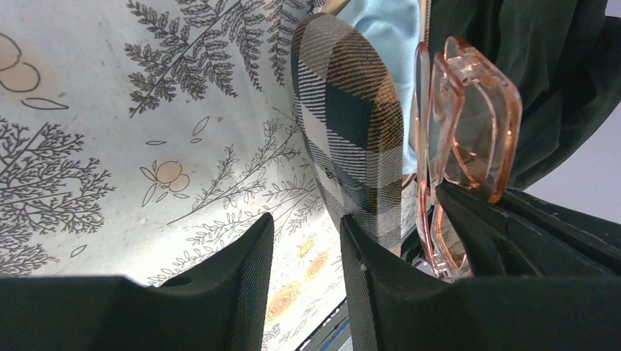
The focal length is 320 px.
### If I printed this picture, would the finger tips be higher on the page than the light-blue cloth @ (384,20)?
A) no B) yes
A) no

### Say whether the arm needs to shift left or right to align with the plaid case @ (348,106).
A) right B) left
A) right

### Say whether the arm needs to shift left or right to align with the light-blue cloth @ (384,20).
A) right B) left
A) right

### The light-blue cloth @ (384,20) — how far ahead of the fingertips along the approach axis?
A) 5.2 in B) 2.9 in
B) 2.9 in

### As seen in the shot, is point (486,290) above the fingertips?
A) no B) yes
A) no

